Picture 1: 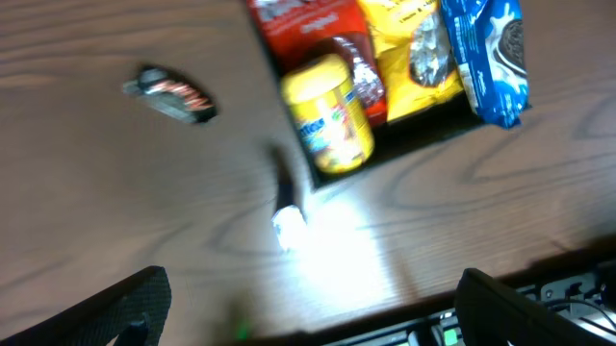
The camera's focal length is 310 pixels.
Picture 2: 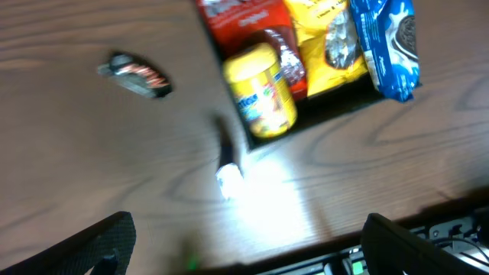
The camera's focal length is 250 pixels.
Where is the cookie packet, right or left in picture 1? right
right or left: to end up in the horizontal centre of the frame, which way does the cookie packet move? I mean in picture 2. left
